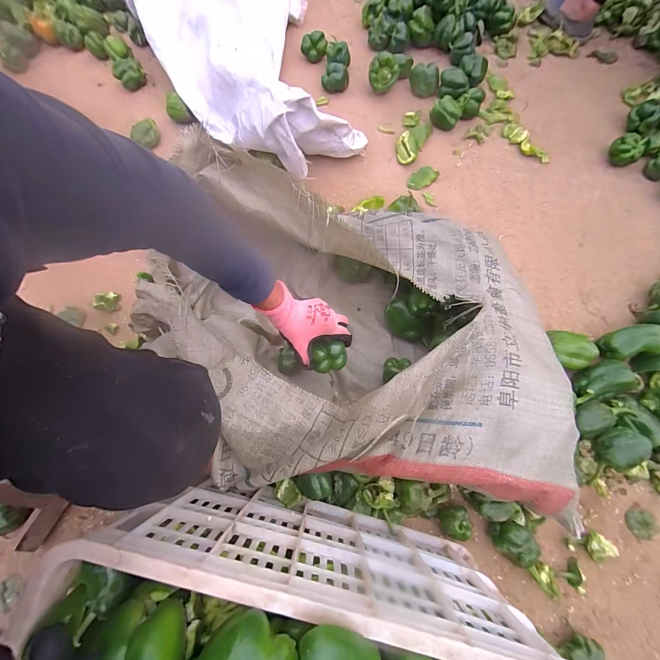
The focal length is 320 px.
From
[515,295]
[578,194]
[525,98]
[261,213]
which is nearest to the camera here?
[515,295]

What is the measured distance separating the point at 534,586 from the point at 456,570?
23.7cm

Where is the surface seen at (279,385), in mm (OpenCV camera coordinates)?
(-73, 81, 463)

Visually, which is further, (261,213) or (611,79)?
(611,79)

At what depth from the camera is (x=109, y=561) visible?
10.77 inches

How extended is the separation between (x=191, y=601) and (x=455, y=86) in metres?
1.141

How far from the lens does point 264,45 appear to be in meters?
0.888

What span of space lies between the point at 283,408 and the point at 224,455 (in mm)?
114

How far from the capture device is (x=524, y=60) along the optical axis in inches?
36.77

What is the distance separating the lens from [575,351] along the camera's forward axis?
614mm

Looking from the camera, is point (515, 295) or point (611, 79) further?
point (611, 79)

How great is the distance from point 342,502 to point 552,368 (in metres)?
0.397

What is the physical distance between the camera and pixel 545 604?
0.542 metres

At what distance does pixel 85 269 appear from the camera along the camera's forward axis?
73.2 cm

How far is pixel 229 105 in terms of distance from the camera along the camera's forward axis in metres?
0.771

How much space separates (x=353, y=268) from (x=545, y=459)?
0.469 metres

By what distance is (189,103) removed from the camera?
2.897ft

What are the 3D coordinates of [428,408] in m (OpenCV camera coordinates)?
(0.146, 0.116, 0.470)

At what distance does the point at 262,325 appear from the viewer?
2.116 feet

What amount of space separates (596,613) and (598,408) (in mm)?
337

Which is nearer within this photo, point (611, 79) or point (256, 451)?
point (256, 451)

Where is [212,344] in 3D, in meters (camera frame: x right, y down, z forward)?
(-0.169, 0.020, 0.458)

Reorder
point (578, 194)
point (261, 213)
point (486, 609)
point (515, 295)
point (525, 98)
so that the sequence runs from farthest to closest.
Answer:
point (525, 98) → point (578, 194) → point (261, 213) → point (515, 295) → point (486, 609)
